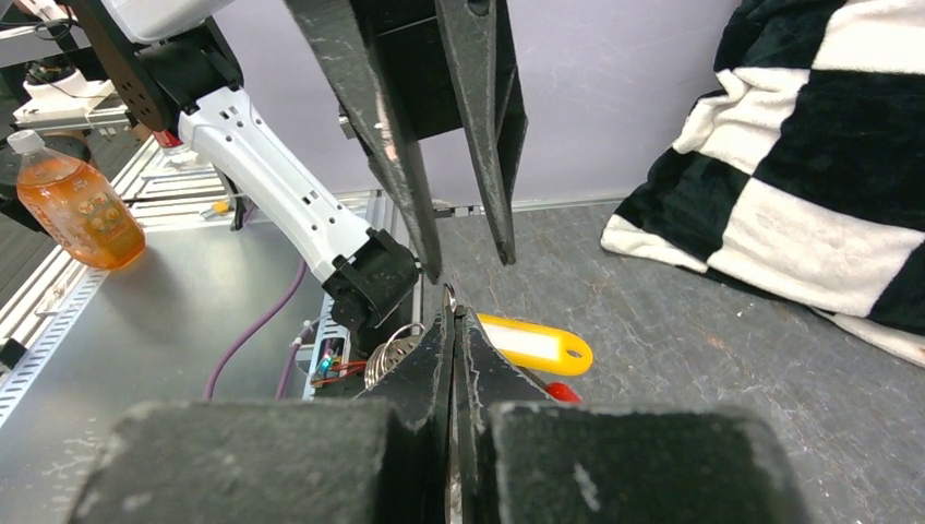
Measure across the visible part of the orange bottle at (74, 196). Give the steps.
Real size ≈ 10.3 cm
Edge pixels: (41, 226), (101, 173)
Apparent size = sqrt((101 - 41)^2 + (226 - 173)^2) = 80 px
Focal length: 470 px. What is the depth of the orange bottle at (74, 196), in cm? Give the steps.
Distance from the camera = focal length * real size / apparent size = 470 * 10.3 / 80 = 60.5 cm
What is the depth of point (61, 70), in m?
1.016
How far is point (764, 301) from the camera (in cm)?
56.0
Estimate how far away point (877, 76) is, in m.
0.434
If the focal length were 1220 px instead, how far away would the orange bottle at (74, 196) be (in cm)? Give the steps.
Distance from the camera = focal length * real size / apparent size = 1220 * 10.3 / 80 = 157.1 cm
